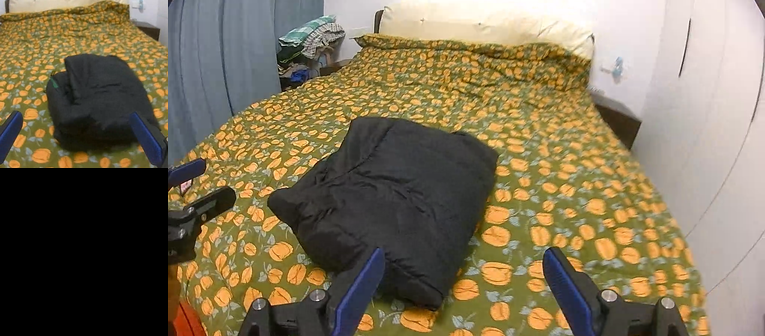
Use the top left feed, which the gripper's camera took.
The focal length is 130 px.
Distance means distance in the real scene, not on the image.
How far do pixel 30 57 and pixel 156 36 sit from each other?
1.65m

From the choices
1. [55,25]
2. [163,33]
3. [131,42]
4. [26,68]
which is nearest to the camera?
[26,68]

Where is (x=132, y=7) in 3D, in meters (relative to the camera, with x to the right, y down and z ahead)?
(0.761, -1.142, 1.591)

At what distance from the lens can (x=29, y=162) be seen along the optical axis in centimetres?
25.6

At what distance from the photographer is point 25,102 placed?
425mm

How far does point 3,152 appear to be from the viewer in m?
0.07

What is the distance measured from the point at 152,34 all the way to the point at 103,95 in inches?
65.26

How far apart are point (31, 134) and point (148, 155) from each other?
32.9 cm

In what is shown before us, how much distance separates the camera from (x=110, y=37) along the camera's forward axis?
99.1 cm

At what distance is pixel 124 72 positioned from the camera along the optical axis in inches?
15.84

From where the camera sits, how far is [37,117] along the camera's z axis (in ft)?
1.24

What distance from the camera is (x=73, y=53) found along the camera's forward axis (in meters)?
0.77

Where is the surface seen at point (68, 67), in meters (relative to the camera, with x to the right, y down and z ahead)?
(-0.042, -0.048, 0.361)

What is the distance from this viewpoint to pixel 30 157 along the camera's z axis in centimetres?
26.8

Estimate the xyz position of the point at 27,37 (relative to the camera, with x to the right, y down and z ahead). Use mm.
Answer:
(-512, -422, 1040)

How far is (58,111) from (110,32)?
1.06 meters

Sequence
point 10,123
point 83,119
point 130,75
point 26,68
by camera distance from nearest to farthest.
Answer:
1. point 10,123
2. point 83,119
3. point 130,75
4. point 26,68

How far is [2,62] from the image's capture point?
0.68 meters

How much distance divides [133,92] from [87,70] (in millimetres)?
143

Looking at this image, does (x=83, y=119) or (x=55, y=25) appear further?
(x=55, y=25)

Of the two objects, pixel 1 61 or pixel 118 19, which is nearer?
pixel 1 61

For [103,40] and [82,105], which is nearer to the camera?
[82,105]

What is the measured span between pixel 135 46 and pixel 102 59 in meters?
0.57
